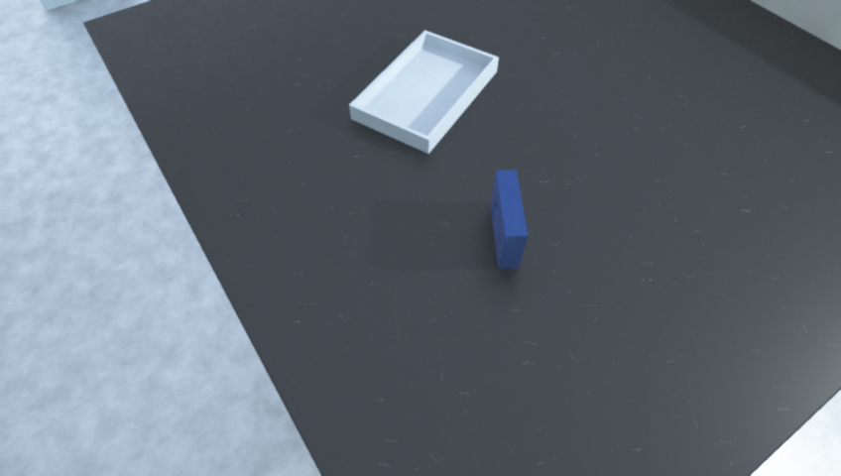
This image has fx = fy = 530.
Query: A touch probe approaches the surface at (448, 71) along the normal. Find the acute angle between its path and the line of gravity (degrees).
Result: 0
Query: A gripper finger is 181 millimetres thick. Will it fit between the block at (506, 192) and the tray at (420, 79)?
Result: nope
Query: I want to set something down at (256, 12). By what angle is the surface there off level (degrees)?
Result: 0
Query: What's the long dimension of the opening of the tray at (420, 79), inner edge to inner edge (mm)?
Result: 177
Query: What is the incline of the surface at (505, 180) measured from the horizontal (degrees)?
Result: 0
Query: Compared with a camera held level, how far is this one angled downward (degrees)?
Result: 55
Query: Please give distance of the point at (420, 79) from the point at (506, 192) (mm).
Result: 270
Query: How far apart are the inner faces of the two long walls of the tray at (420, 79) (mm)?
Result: 110
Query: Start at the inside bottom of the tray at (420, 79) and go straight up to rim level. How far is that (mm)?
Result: 19
